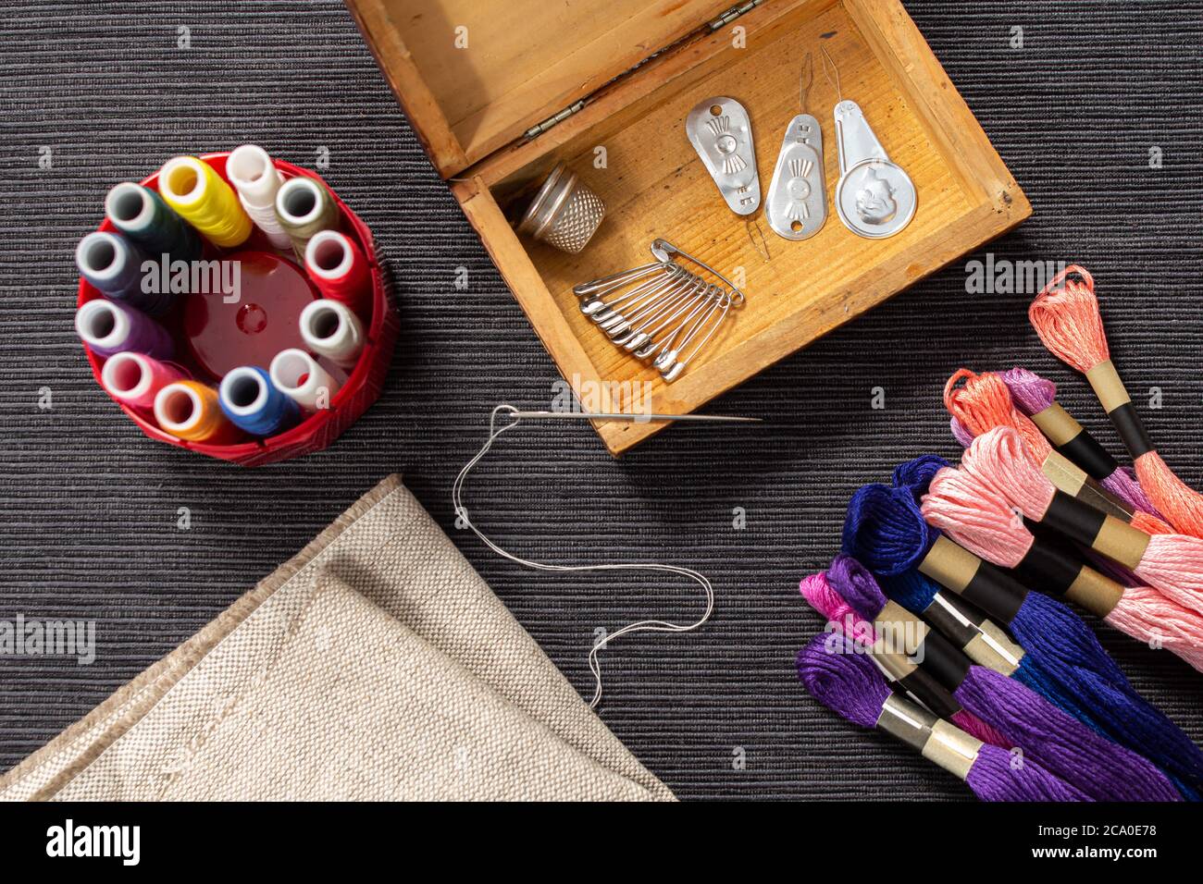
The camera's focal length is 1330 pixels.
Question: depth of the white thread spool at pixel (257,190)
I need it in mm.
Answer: 414 millimeters

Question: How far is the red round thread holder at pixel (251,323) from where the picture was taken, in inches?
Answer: 18.0 inches

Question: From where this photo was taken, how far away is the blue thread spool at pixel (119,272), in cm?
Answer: 41.3 centimeters

